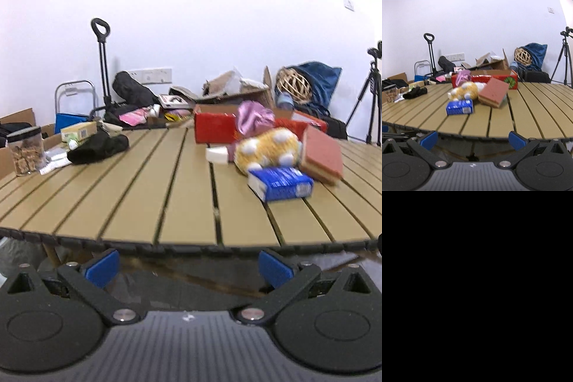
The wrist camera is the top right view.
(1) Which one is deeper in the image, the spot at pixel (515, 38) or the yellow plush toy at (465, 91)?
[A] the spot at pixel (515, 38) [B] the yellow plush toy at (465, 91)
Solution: [A] the spot at pixel (515, 38)
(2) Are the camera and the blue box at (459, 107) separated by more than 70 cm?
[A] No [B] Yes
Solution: [A] No
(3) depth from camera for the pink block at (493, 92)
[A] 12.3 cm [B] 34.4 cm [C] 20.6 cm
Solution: [B] 34.4 cm
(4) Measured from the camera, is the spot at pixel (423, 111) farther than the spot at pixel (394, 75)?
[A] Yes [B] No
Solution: [B] No
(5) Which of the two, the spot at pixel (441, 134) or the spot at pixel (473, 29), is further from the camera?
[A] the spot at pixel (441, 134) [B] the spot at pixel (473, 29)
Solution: [B] the spot at pixel (473, 29)
